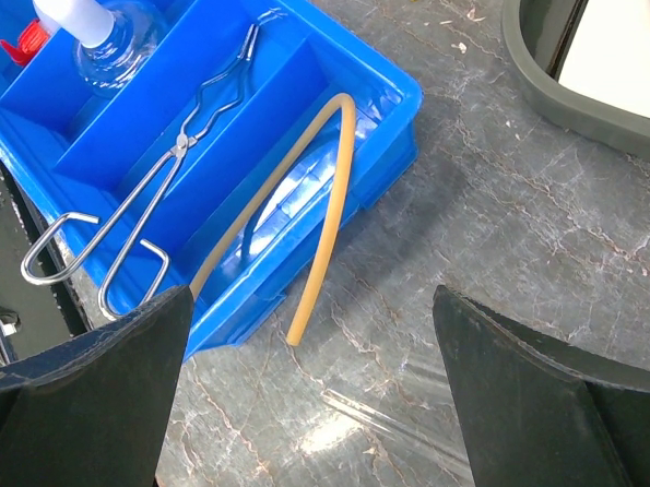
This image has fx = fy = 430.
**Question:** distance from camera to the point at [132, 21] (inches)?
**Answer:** 11.5 inches.

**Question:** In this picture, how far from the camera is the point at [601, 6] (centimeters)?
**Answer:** 24.5 centimeters.

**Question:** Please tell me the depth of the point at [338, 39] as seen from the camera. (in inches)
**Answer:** 8.8 inches.

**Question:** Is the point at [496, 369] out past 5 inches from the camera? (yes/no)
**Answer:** No.

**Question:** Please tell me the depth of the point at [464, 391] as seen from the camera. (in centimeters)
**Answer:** 12.1 centimeters.

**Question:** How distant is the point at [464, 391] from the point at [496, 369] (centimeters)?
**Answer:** 2.4 centimeters.

